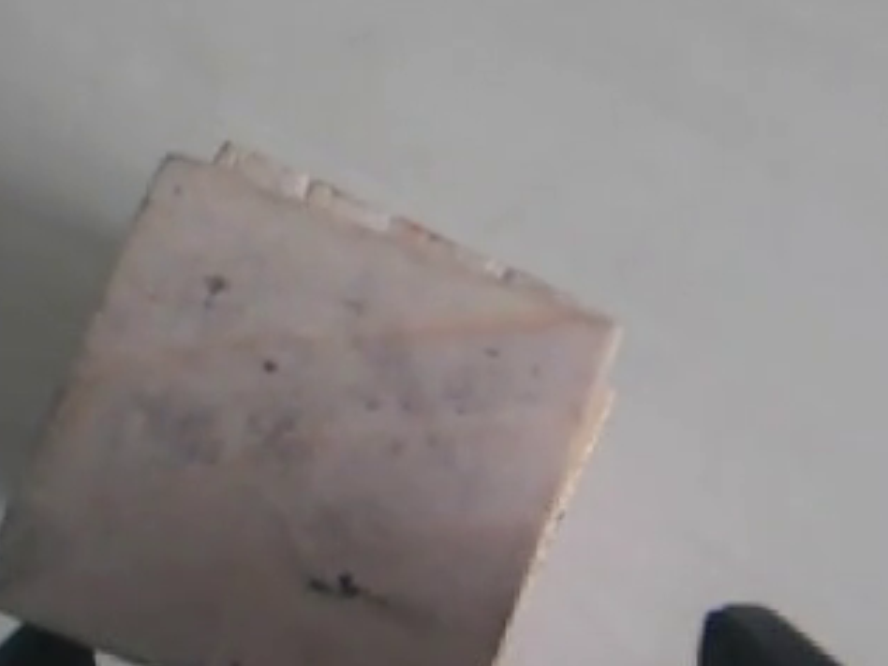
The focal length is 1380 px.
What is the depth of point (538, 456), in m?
0.111
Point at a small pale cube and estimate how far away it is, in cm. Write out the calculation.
Pixel: (324, 420)
Endpoints: (76, 361), (534, 555)
Apparent size = √((534 - 76)² + (555 - 361)²) = 497 px
Physical size ≈ 4.0 cm
Distance from the camera = focal length · physical size / apparent size = 1380 · 4.0 / 497 = 11.1 cm
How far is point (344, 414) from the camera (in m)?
0.111
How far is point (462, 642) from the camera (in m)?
0.109
